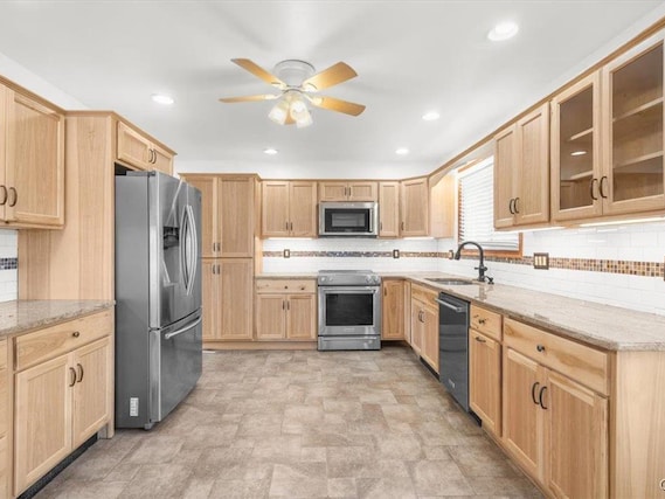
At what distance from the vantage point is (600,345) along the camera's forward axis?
127 centimetres

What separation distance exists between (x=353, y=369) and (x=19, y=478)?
2.63 meters

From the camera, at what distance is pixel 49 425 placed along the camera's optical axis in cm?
170

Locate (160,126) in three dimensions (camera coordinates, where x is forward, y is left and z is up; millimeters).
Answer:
(3449, 1798, 1282)

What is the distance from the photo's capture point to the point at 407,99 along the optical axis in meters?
2.86

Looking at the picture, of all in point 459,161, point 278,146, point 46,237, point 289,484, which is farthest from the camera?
point 278,146

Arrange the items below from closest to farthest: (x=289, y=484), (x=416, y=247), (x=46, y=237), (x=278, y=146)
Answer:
(x=289, y=484) < (x=46, y=237) < (x=278, y=146) < (x=416, y=247)

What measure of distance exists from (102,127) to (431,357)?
326 cm

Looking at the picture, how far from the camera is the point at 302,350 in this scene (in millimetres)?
4217

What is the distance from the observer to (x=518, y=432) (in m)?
1.83

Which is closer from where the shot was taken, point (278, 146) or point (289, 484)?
point (289, 484)

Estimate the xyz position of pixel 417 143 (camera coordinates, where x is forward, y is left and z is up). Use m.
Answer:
(4.03, -1.02, 1.28)

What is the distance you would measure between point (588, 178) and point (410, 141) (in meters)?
2.41

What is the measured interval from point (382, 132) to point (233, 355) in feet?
10.3

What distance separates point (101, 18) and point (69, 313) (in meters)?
1.65

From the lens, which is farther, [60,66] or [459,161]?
[459,161]

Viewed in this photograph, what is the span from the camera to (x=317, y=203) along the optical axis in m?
4.55

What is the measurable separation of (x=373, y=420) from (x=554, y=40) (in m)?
2.78

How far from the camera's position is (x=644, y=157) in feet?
4.90

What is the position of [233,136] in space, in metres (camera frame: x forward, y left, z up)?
(3.75, 1.13, 1.28)

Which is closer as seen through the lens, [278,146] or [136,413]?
[136,413]

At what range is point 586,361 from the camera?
4.44 ft

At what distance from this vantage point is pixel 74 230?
2196 mm
